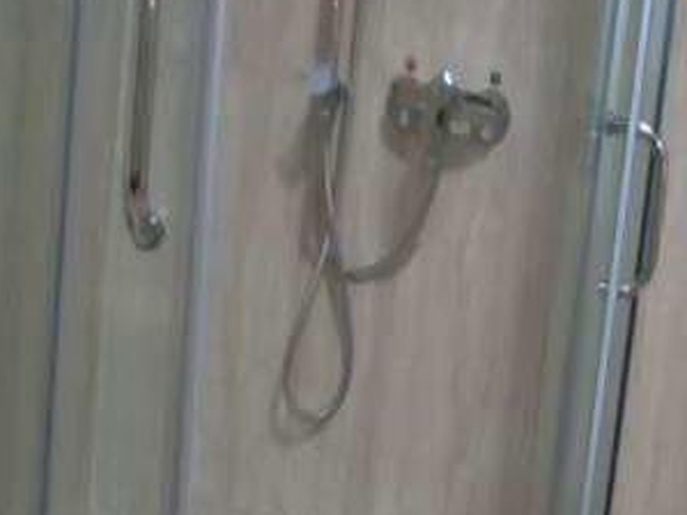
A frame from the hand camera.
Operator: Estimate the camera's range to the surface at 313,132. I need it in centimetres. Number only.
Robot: 123.6
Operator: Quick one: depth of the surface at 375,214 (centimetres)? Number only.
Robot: 122.0
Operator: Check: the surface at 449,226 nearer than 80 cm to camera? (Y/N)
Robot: N
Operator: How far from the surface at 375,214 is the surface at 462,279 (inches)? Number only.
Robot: 6.4
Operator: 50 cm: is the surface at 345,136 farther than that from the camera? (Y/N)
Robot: Y
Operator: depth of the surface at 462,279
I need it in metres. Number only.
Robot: 1.197
